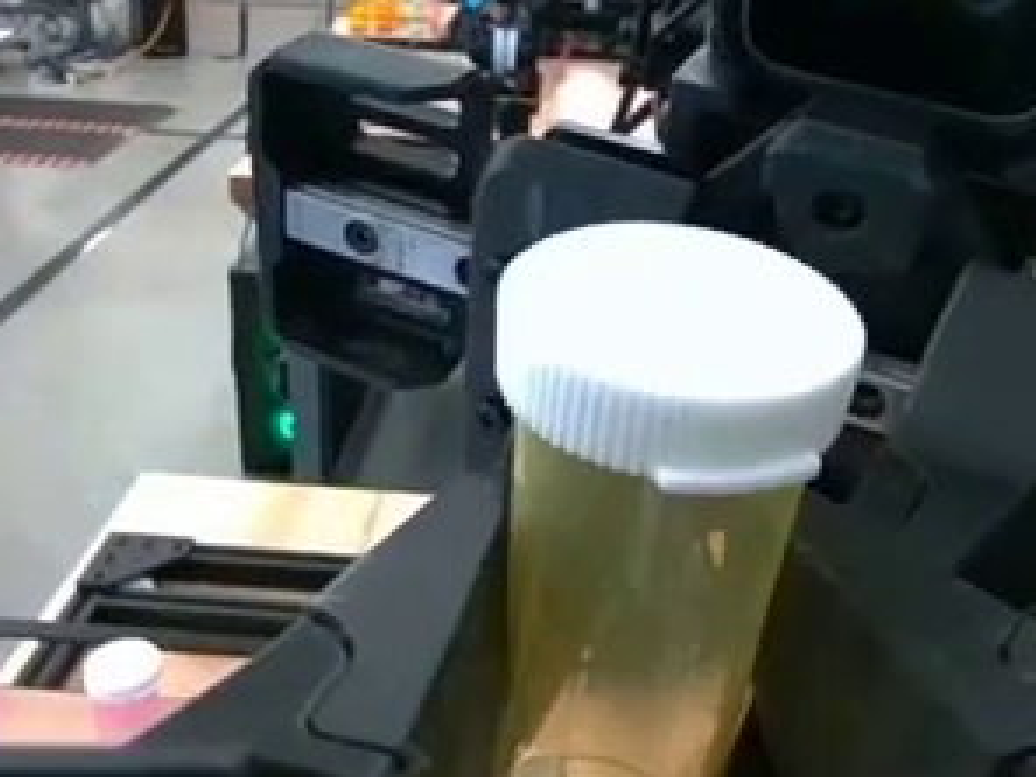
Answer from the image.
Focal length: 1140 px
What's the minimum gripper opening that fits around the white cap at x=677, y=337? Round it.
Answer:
About 3cm.
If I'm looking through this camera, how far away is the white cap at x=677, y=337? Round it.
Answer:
About 8cm.
